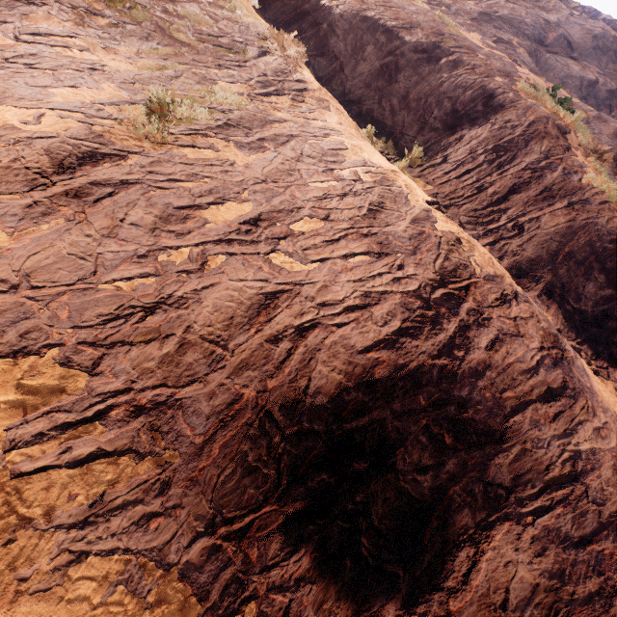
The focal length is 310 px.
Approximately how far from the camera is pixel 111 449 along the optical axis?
2.77 meters

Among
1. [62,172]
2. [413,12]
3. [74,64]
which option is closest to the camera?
[62,172]

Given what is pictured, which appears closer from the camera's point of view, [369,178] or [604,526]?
[604,526]

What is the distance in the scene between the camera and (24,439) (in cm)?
258

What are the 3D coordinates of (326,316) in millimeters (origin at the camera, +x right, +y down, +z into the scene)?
(219, 101, 3785)

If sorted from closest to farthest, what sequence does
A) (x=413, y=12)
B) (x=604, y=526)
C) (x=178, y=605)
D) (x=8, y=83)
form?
(x=178, y=605)
(x=604, y=526)
(x=8, y=83)
(x=413, y=12)

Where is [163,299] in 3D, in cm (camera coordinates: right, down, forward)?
(-162, -10, 344)

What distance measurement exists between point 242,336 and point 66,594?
7.94ft

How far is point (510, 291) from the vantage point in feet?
15.4

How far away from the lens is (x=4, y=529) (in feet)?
7.61

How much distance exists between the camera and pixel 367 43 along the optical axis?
32.7 feet

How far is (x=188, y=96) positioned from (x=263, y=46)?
3.37 m

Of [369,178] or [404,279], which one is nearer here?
[404,279]

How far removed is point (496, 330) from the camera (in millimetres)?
4094

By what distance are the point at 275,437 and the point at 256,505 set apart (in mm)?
657

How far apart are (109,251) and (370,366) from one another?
331cm

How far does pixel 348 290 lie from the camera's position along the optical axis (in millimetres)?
4027

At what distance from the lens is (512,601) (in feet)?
10.5

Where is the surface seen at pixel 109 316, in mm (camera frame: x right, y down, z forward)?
(-2080, 86, 3223)

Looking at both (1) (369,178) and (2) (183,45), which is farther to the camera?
(2) (183,45)

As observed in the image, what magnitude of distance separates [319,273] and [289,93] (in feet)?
18.7

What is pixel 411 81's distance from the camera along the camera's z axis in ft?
32.8

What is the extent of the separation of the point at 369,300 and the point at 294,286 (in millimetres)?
986
